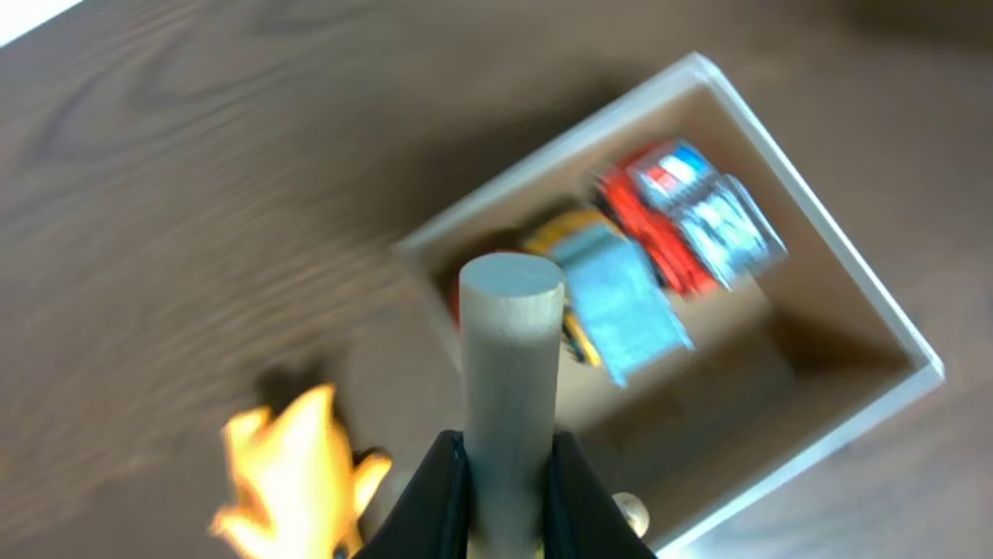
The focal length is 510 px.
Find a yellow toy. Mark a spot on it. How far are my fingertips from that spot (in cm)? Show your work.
Where the fingertips would meet: pixel (495, 458), depth ≈ 9.5 cm
Yellow toy: pixel (304, 491), depth ≈ 27.5 cm
Forward = object depth − fingertip depth = 27.5 − 9.5 = 18.0 cm
Right of the fingertips ≈ -10.6 cm
Down from the fingertips ≈ 8.2 cm
Distance = √(forward² + right² + down²) = √(18.0² + (-10.6)² + 8.2²) = 22.4 cm
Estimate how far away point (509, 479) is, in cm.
8.1
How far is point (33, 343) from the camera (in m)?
0.353
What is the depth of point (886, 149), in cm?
34.8
